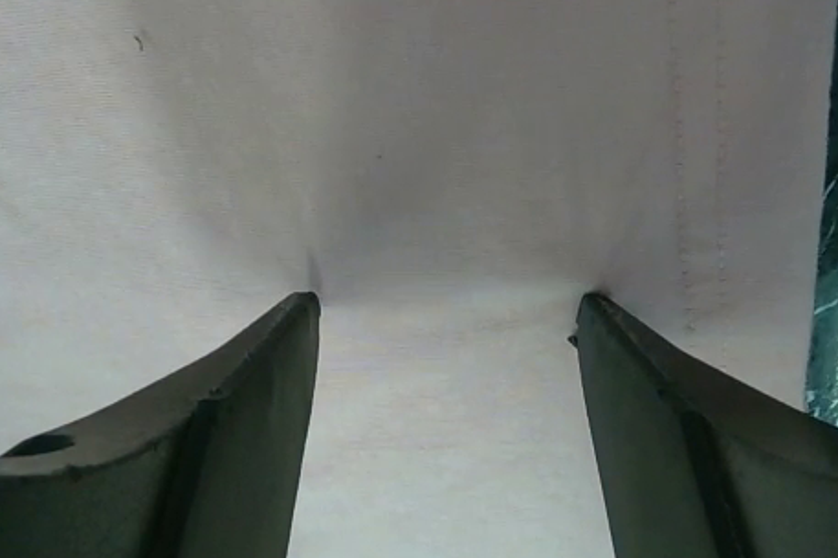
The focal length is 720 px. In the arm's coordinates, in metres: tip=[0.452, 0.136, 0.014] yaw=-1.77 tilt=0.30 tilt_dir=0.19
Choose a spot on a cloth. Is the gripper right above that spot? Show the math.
Cloth: at (453, 54)
Going straight down, the gripper lands at: (449, 296)
Error right in the picture ≈ 0.001 m
Error up in the picture ≈ 0.054 m
Picture right, in the arm's axes = (cos(yaw), sin(yaw)) = (cos(-1.77), sin(-1.77)) = (-0.198, -0.980)
Picture up, in the arm's axes = (-sin(yaw), cos(yaw)) = (0.980, -0.198)
Move = error right · picture right + error up · picture up = 0.001 · (-0.198, -0.980) + 0.054 · (0.980, -0.198) = (0.053, -0.012) m
Goal = tip + move = (0.452, 0.136) + (0.053, -0.012) = (0.505, 0.124) m
Distance to move = √(0.053² + (-0.012)²) = 0.054 m
Lined up (within 0.02 m)? 0.054 ≥ 0.02, so no
